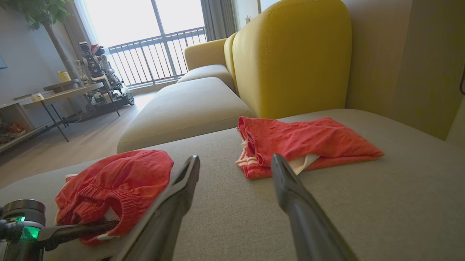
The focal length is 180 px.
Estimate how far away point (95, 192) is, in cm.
23.0
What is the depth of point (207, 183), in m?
0.294
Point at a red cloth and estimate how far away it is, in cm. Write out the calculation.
Pixel: (320, 137)
Endpoints: (244, 147), (365, 139)
Apparent span = sqrt((365 - 244)^2 + (147 - 139)^2) = 121 px
Physical span: about 20.3 cm
Depth = focal length * physical span / apparent span = 180 * 20.3 / 121 = 30.2 cm
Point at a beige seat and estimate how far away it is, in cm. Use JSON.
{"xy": [196, 108], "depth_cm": 80.2}
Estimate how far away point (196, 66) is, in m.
2.787
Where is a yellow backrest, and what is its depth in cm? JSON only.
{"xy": [292, 44], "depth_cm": 55.7}
